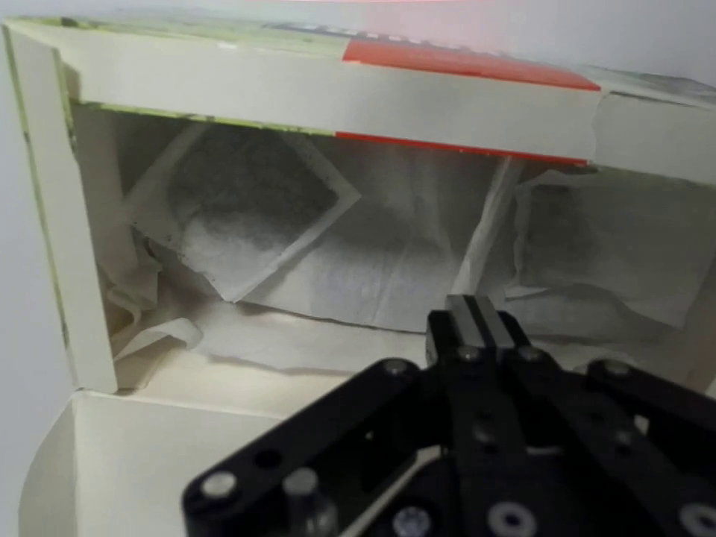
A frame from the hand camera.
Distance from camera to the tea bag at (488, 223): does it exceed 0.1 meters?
yes
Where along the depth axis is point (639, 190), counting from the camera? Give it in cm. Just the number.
21.2
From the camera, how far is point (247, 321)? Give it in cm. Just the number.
26.2
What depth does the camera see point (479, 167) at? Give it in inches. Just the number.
8.7
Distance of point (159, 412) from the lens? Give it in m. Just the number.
0.223
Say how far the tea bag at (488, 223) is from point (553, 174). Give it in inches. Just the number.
1.3
